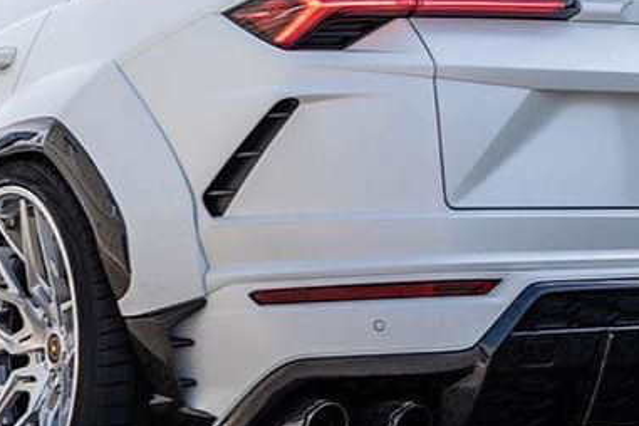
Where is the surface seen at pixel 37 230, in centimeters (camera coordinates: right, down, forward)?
(-63, 4, 389)

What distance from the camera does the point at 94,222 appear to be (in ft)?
11.8

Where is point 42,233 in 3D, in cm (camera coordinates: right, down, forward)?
(-61, 5, 385)

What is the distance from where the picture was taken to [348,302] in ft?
10.8

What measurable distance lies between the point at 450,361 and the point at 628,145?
0.64 m

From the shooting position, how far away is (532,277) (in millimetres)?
3372

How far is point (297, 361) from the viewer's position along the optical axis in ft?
10.8

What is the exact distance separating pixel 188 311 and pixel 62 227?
17.0 inches

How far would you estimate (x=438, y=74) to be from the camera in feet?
11.1

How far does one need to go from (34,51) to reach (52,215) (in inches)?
19.4

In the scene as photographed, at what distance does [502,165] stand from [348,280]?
398 mm

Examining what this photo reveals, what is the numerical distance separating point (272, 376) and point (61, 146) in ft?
2.52

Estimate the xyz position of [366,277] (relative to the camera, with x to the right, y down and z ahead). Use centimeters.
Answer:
(9, 12, 330)

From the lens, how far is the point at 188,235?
3438mm

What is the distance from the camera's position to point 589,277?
343cm

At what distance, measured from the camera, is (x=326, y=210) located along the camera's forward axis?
3331mm

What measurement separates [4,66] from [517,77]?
1333 mm

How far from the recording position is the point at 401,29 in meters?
3.41
